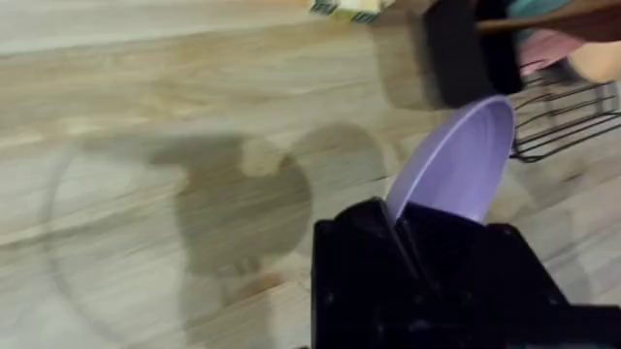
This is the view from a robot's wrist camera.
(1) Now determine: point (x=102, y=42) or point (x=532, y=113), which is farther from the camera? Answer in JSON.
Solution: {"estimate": "point (x=532, y=113)"}
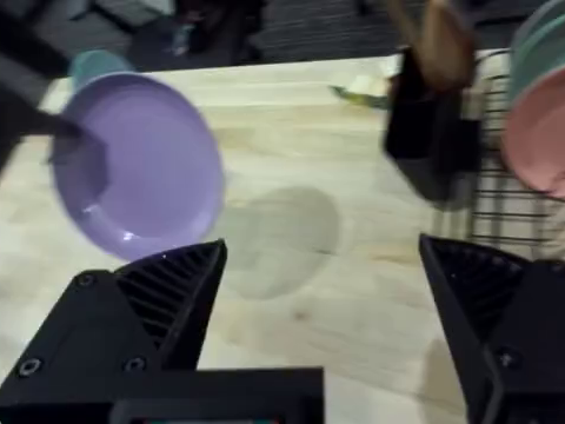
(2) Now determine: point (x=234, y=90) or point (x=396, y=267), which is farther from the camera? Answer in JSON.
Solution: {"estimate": "point (x=234, y=90)"}
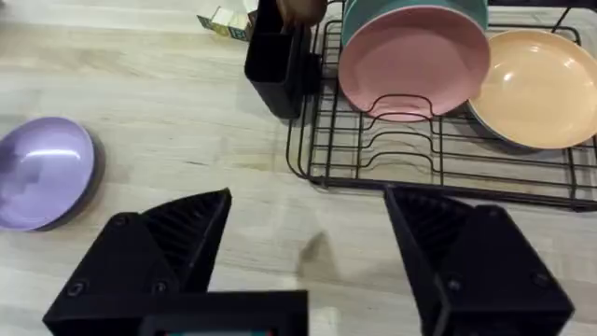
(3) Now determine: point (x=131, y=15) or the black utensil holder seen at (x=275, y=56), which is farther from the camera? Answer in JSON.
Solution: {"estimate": "point (x=131, y=15)"}
